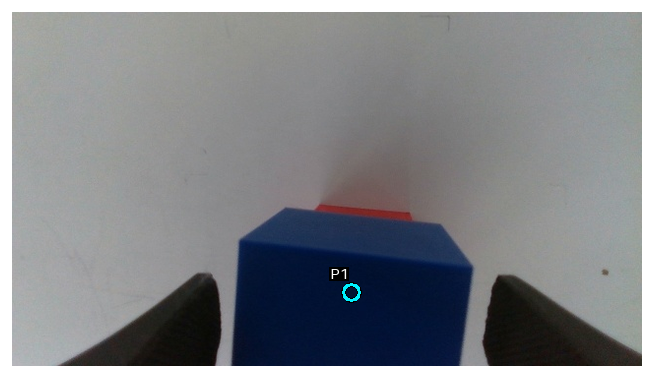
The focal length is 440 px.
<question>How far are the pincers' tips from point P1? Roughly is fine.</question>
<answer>About 0.02 m.</answer>
